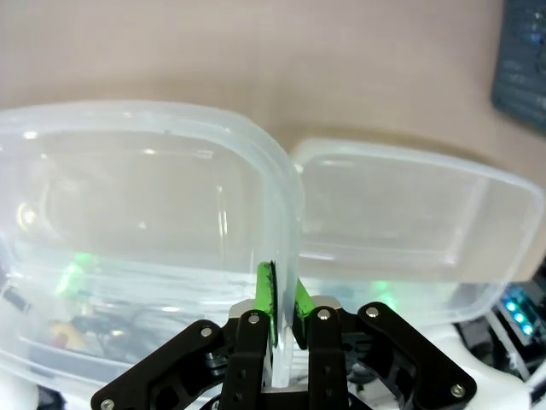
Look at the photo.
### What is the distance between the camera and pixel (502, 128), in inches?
13.1 in

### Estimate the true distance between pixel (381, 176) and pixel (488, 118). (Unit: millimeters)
174 mm

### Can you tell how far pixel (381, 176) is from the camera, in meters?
0.364 m

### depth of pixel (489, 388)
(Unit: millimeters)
359 mm

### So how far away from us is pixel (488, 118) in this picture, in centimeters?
32.7 cm

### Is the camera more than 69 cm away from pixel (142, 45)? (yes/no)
no

